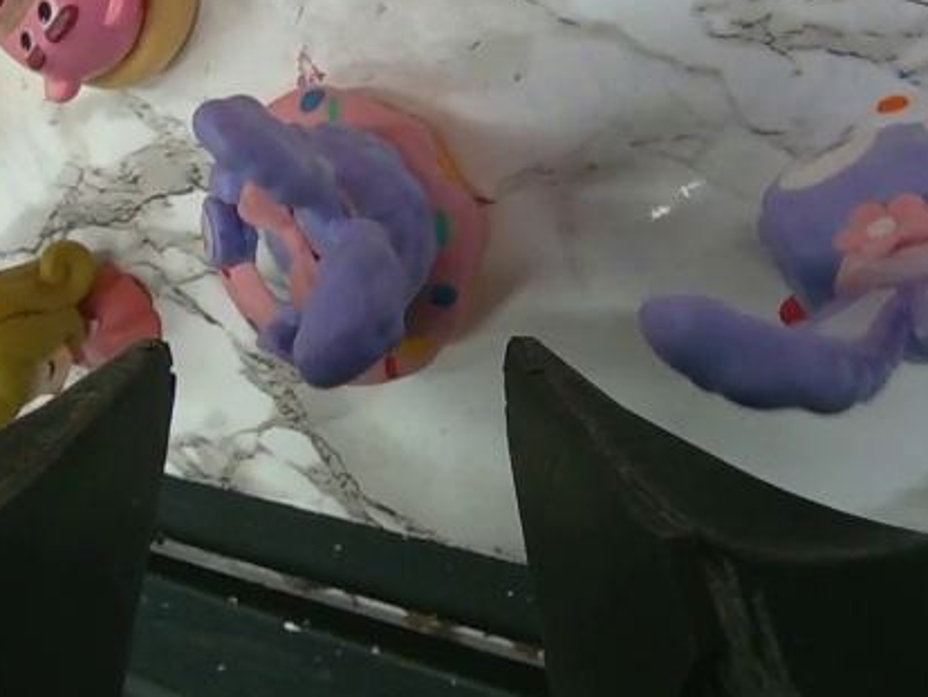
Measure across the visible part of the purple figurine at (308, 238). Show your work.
Real size ≈ 5.2 cm
Edge pixels: (208, 249), (482, 220)
Size in pixels = √((482 - 208)² + (249 - 220)²) = 276 px
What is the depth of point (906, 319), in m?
0.083
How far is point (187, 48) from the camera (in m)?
0.202
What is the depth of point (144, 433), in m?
0.130
